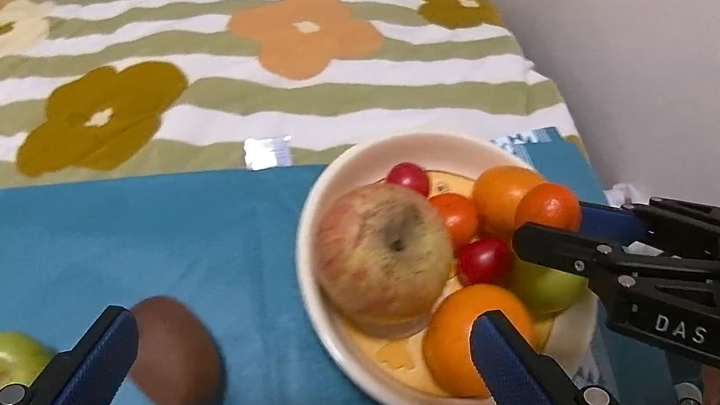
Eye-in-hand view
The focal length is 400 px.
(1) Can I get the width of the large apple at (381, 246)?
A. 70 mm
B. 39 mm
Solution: A
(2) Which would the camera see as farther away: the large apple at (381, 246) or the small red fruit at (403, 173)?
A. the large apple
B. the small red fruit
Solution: B
